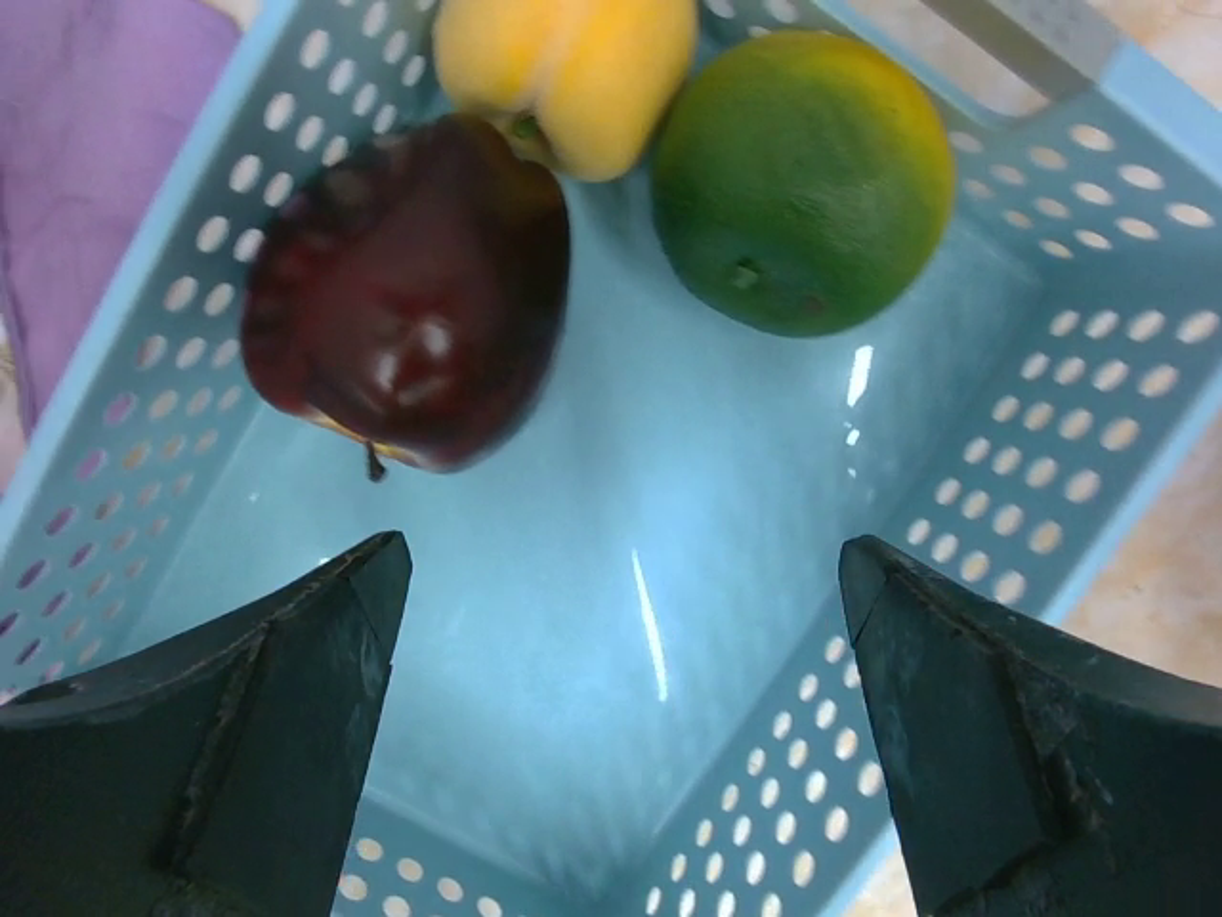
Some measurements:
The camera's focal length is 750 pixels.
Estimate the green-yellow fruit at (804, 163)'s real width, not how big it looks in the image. 0.071 m.
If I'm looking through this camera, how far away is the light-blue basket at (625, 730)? 0.255 m.
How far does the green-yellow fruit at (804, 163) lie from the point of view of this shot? 0.165 m.
